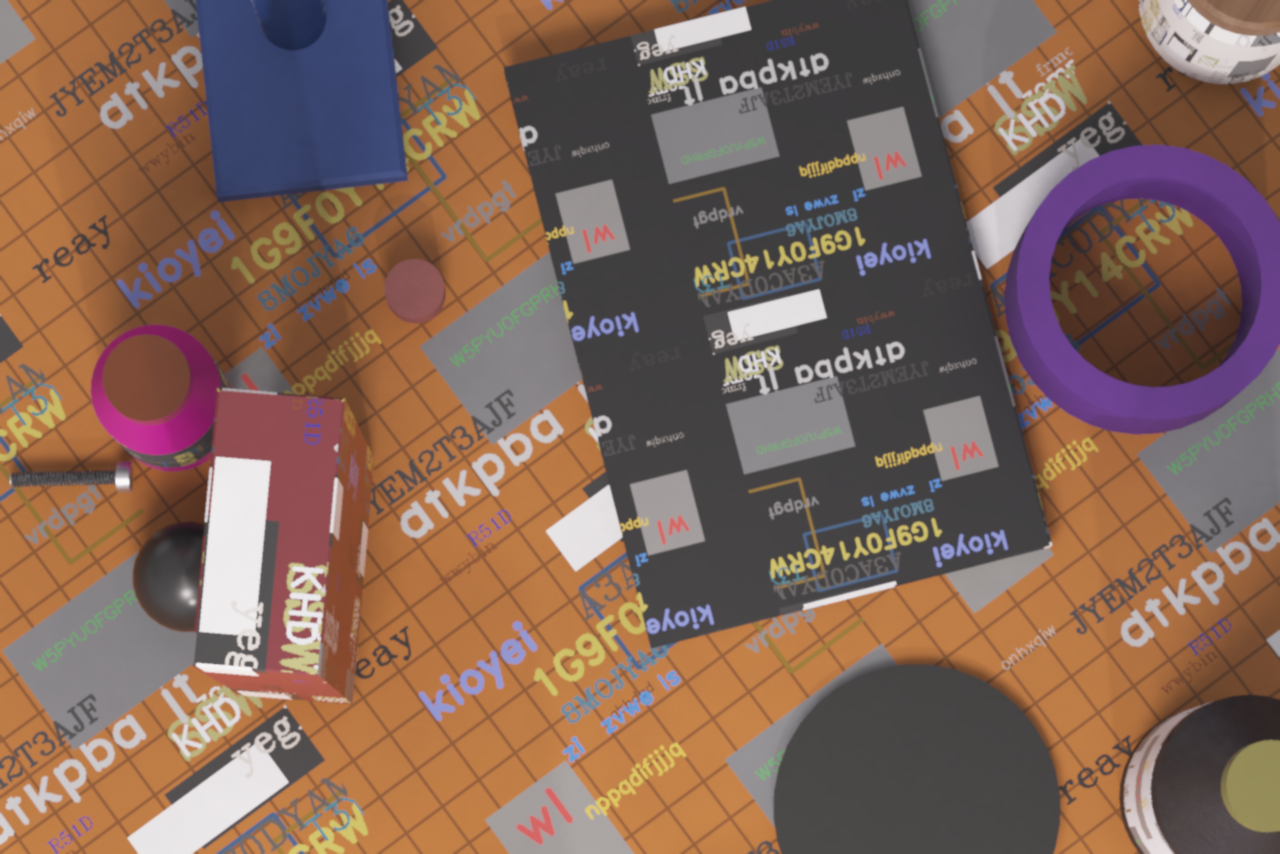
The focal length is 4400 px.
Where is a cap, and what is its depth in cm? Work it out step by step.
Pixel: (415, 291)
Endpoints: (407, 260), (422, 322)
Size in pixels = √((422 − 407)² + (322 − 260)²) = 64 px
Actual size ≈ 2.3 cm
Depth = focal length × actual size ÷ size in pixels = 4400 × 2.3 ÷ 64 = 158.1 cm
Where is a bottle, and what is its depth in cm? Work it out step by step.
Pixel: (158, 396)
Endpoints: (138, 460), (176, 328)
Size in pixels = √((176 − 138)² + (460 − 328)²) = 137 px
Actual size ≈ 4.9 cm
Depth = focal length × actual size ÷ size in pixels = 4400 × 4.9 ÷ 137 = 157.4 cm
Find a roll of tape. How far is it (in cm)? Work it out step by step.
Pixel: (1192, 194)
Endpoints: (1141, 146), (1141, 433)
Size in pixels = 433 − 146 = 287 px
Actual size ≈ 10.3 cm
Depth = focal length × actual size ÷ size in pixels = 4400 × 10.3 ÷ 287 = 157.9 cm
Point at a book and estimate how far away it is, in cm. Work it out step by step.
Pixel: (775, 311)
Endpoints: (703, 17), (851, 597)
Size in pixels = √((851 − 703)² + (597 − 17)²) = 599 px
Actual size ≈ 22.0 cm
Depth = focal length × actual size ÷ size in pixels = 4400 × 22.0 ÷ 599 = 161.6 cm
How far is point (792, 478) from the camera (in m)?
1.599
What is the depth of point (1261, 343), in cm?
156.9
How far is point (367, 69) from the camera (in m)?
1.611
